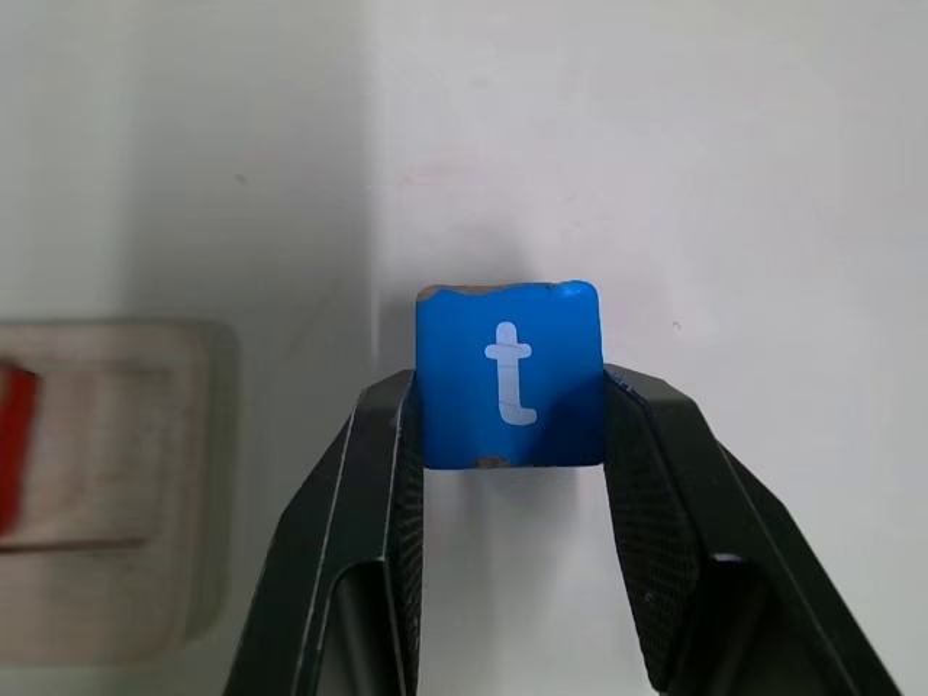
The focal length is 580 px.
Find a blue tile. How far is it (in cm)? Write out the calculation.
Location: (508, 374)
Opposite edges: (416, 377), (602, 372)
Size in pixels = √((602 - 416)² + (377 - 372)²) = 186 px
Real size ≈ 3.1 cm
Depth = focal length · real size / size in pixels = 580 · 3.1 / 186 = 9.7 cm
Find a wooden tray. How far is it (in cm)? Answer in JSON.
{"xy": [102, 486], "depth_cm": 11.1}
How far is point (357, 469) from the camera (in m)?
0.068
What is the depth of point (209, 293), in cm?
12.6
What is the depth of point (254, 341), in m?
0.123
